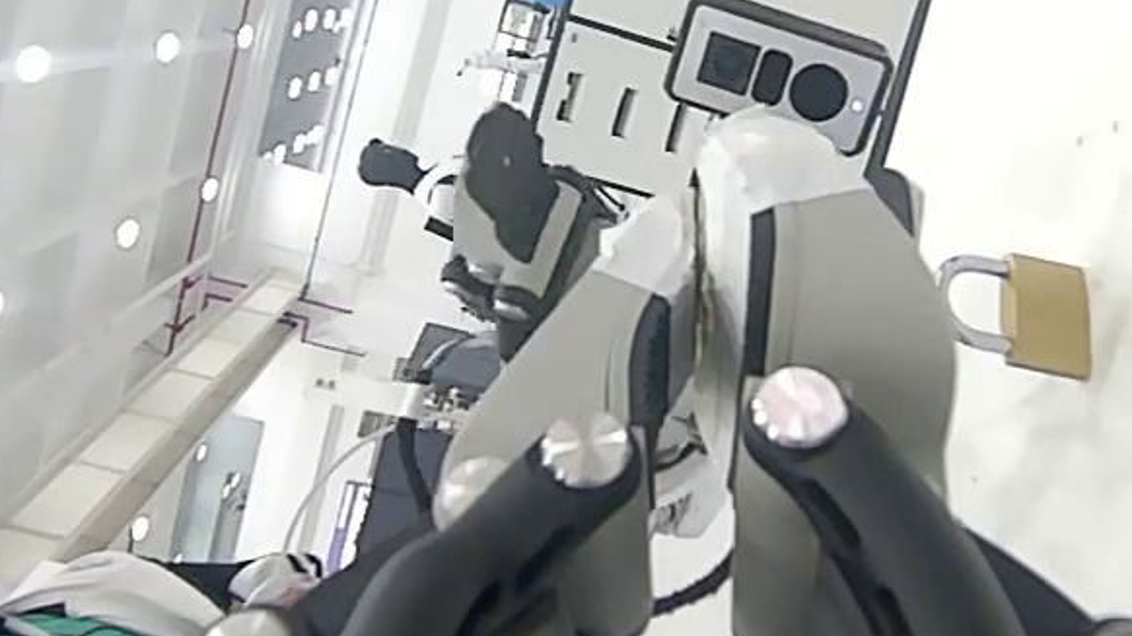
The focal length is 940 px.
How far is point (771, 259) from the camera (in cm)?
11.1
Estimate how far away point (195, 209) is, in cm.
658.0
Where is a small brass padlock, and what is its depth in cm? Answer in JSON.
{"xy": [1041, 333], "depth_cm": 34.6}
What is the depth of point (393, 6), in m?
6.591
